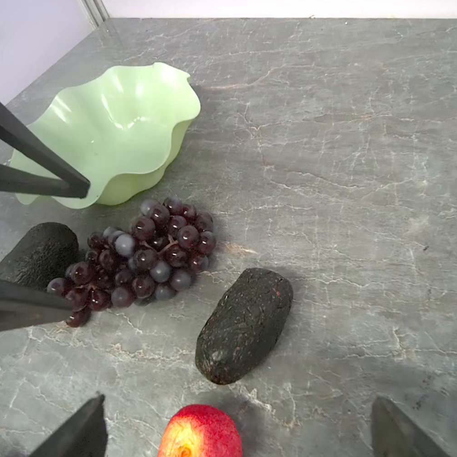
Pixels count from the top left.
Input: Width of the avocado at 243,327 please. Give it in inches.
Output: around 1.9 inches
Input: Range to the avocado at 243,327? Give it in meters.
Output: around 0.204 meters
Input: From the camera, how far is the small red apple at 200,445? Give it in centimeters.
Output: around 17.3 centimeters
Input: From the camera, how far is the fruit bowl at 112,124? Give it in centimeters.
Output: around 42.5 centimeters
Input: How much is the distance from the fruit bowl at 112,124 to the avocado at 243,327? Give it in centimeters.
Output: around 34.9 centimeters
